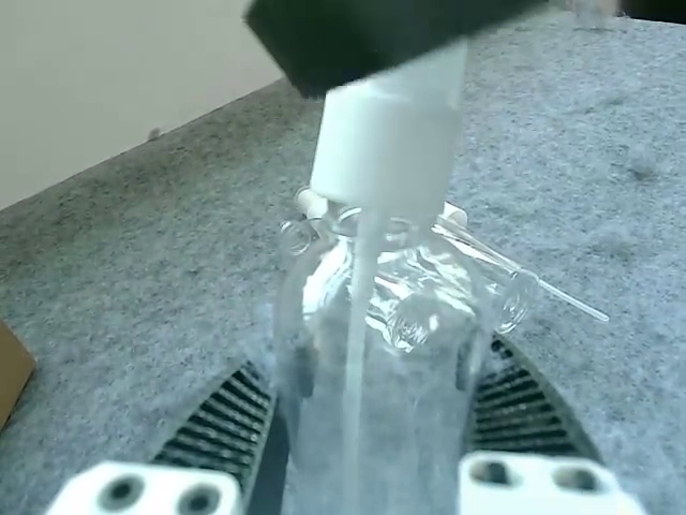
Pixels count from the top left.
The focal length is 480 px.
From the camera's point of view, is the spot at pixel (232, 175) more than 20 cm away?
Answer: Yes
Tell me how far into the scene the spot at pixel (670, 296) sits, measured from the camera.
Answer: About 24.9 cm
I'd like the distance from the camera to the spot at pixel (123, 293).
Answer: About 30.7 cm
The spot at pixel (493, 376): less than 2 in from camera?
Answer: No
